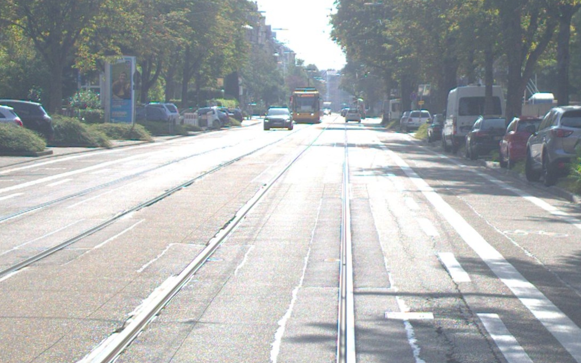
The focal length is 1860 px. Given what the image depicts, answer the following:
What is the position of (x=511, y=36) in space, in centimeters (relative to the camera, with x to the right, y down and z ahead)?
(752, -492, 6296)

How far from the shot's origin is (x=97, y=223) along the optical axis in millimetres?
23909

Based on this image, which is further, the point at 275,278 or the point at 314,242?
the point at 314,242

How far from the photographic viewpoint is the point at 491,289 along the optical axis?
52.4 feet

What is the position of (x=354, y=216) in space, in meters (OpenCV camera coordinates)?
(0.90, 0.49, 26.10)

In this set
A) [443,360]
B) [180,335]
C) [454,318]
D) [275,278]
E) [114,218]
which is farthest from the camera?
[114,218]

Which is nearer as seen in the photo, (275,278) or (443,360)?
(443,360)

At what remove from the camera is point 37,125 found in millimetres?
53380

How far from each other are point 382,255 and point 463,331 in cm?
618

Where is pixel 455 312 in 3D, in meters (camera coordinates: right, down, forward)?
(1.26, 0.99, 14.16)

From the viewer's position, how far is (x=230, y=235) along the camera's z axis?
22177 mm

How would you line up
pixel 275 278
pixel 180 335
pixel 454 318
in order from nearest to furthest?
1. pixel 180 335
2. pixel 454 318
3. pixel 275 278

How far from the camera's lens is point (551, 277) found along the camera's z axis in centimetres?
1755

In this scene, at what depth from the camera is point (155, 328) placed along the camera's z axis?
13.3 m

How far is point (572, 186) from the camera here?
35.5m

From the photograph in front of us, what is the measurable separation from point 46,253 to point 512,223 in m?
8.61

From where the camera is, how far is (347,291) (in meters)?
15.5

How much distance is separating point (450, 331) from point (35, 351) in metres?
2.99

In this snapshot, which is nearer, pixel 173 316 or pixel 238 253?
pixel 173 316

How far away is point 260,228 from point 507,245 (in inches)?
144

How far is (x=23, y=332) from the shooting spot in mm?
12669

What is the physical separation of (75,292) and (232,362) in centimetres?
439

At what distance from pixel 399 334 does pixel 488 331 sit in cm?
63
